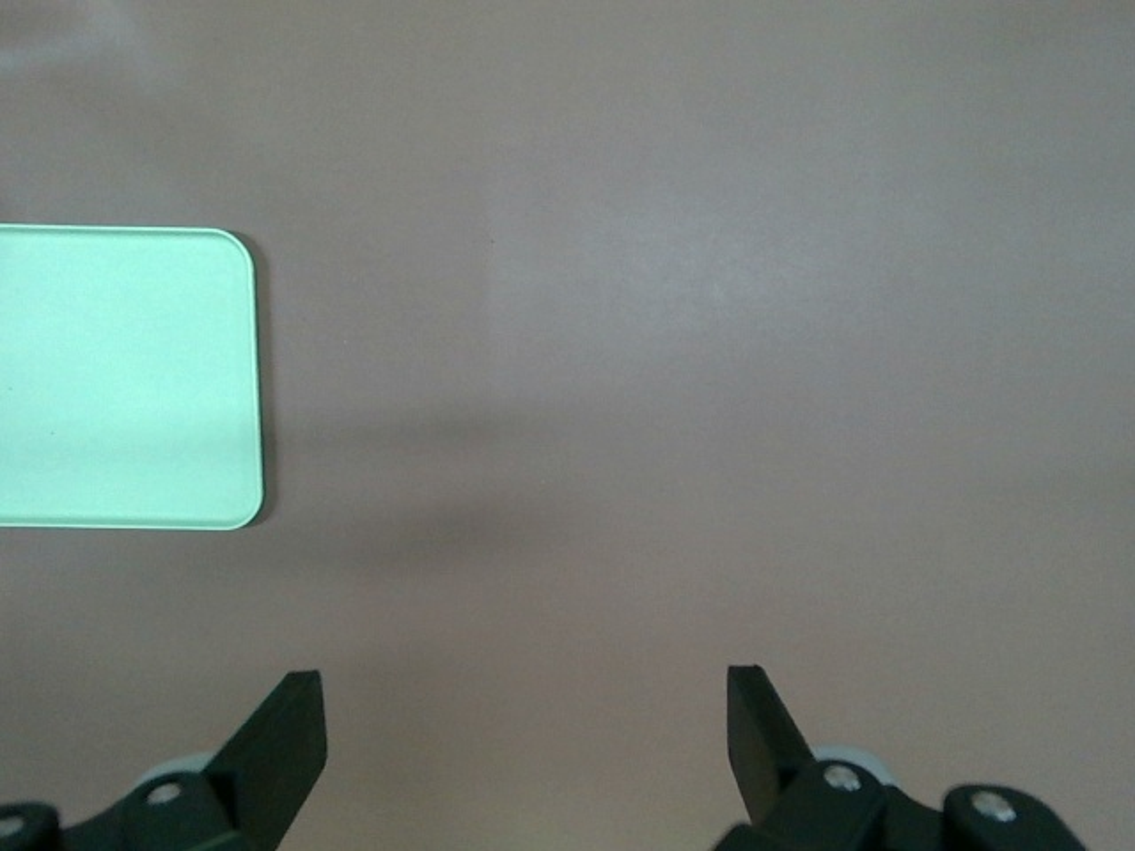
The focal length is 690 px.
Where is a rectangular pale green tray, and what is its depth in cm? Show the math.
Position in the image: (128, 323)
Edges: (131, 227), (131, 527)
Size in pixels = 527 - 227 = 300 px
Real size ≈ 26.8 cm
Distance = focal length * real size / size in pixels = 690 * 26.8 / 300 = 61.6 cm
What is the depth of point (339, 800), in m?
0.666
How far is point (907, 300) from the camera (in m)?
0.597
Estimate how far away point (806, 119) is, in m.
0.576
